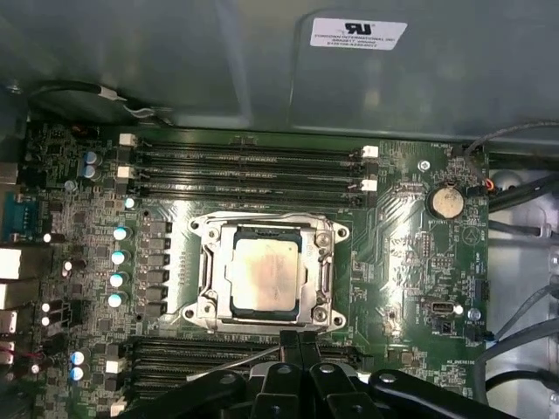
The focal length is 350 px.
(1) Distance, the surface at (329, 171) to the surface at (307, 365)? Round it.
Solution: 13 centimetres
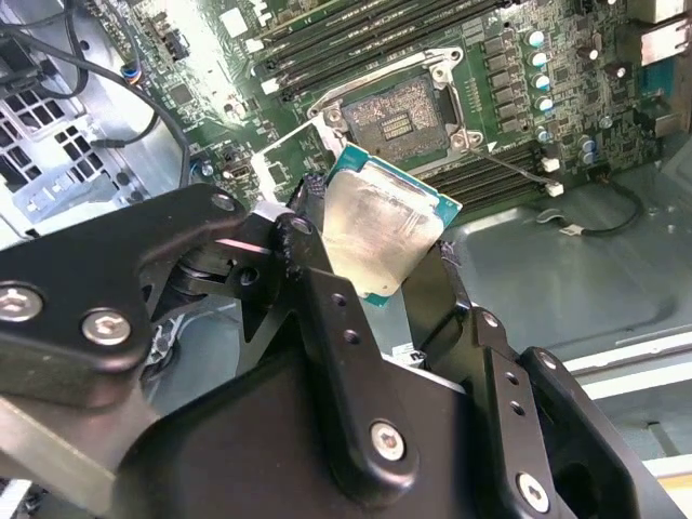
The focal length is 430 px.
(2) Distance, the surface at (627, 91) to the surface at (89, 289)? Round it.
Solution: 32 centimetres
